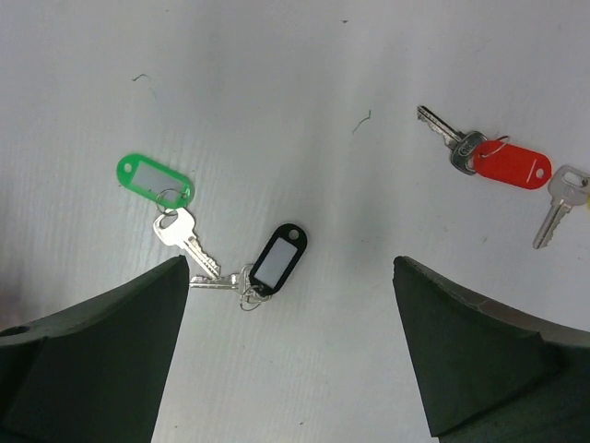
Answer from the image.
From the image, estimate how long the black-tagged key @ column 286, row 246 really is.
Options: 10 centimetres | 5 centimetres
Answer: 5 centimetres
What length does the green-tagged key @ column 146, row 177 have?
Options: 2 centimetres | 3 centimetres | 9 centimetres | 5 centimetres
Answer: 5 centimetres
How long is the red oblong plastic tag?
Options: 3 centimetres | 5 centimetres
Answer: 5 centimetres
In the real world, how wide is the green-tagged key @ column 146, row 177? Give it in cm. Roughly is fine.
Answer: 2 centimetres
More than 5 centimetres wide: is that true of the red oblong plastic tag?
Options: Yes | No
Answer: No
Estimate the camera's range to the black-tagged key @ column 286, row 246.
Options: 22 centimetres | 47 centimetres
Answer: 22 centimetres
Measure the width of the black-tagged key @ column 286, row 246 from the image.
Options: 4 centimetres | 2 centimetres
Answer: 2 centimetres
